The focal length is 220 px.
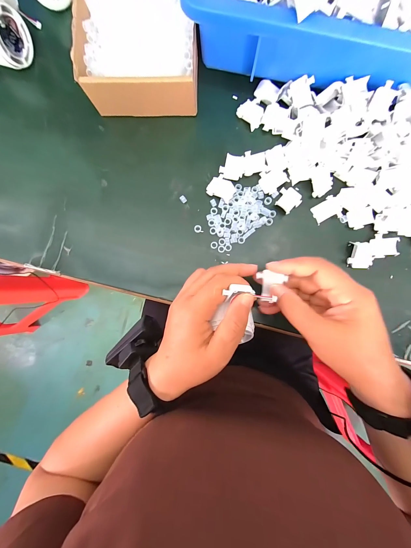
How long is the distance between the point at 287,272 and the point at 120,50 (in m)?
0.335

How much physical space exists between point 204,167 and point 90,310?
0.986 metres

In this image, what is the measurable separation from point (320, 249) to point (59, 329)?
3.823 ft

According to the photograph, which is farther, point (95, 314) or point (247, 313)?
point (95, 314)

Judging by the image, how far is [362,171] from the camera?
0.271 metres

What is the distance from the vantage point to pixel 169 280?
0.277 m

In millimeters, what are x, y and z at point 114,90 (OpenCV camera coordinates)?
(-107, -215, 257)

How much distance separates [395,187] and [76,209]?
0.398 meters

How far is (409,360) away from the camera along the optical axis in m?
0.272

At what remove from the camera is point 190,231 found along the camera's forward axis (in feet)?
0.932

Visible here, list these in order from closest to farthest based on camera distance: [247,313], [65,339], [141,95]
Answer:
[247,313], [141,95], [65,339]

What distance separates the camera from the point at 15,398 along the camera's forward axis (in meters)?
1.029

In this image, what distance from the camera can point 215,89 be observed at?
0.947 ft

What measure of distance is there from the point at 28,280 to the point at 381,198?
97.0 centimetres

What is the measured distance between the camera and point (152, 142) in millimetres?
292

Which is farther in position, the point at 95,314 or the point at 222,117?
the point at 95,314

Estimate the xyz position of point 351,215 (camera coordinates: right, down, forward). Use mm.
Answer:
(182, -73, 274)

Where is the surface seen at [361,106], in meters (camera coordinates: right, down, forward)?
(0.182, -0.195, 0.256)

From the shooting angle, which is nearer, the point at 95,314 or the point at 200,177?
the point at 200,177

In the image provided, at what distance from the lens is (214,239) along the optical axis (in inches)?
11.09

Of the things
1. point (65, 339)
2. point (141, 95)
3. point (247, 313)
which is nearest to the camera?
point (247, 313)

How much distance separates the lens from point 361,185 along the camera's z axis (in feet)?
0.890

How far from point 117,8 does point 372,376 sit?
1.601ft
